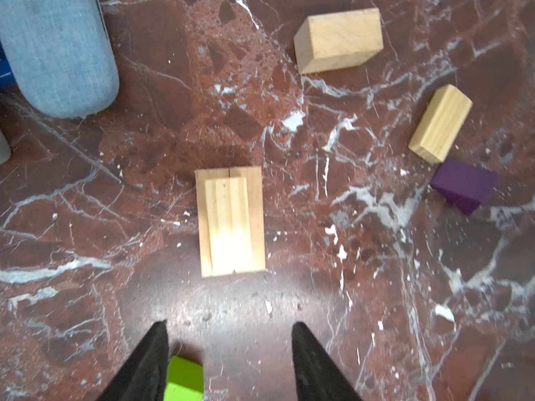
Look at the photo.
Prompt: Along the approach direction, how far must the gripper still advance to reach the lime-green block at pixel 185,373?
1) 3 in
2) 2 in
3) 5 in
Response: 2)

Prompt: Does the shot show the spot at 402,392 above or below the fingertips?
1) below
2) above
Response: 1)

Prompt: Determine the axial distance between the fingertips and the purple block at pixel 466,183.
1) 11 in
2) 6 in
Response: 2)

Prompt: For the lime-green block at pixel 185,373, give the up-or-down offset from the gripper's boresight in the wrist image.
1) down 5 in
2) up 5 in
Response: 1)

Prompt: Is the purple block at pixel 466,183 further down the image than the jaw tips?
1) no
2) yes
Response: 1)

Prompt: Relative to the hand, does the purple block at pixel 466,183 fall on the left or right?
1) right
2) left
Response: 1)

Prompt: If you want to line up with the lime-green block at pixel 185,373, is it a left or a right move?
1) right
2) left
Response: 2)

